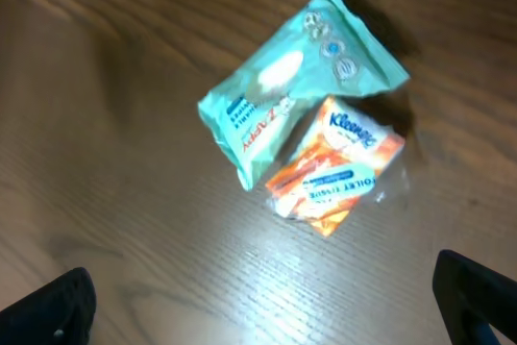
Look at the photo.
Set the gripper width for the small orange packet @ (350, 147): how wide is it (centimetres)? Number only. 4.7
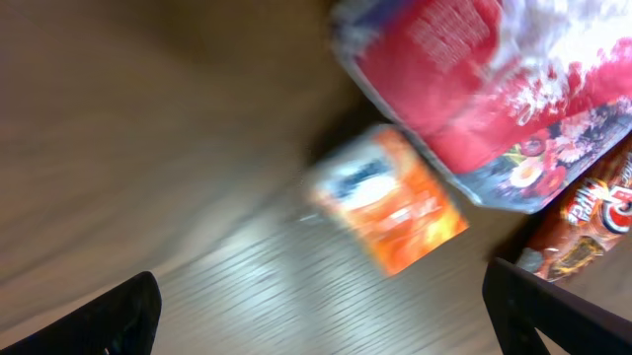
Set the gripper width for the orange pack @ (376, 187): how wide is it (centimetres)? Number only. 4.8
